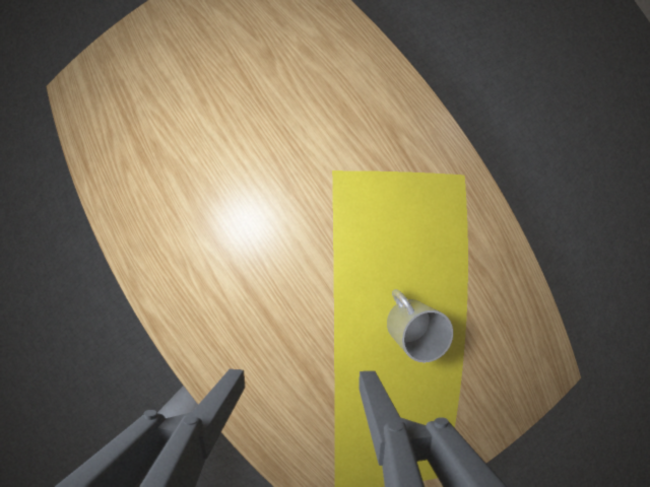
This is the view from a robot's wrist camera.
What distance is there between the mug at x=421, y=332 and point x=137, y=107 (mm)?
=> 701
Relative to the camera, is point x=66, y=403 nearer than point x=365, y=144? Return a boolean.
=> False
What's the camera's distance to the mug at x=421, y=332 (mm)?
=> 520
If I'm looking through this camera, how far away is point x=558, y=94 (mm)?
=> 1381
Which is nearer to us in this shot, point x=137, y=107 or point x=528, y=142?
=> point x=137, y=107
